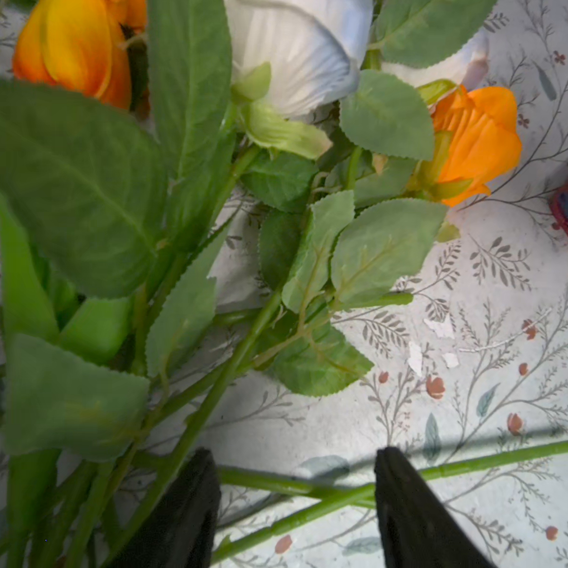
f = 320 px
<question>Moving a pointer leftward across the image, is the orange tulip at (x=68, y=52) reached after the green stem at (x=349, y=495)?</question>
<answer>yes</answer>
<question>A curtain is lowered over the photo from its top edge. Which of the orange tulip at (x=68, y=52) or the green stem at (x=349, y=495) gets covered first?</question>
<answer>the orange tulip</answer>
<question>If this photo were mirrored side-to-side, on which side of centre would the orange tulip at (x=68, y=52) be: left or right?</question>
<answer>right</answer>
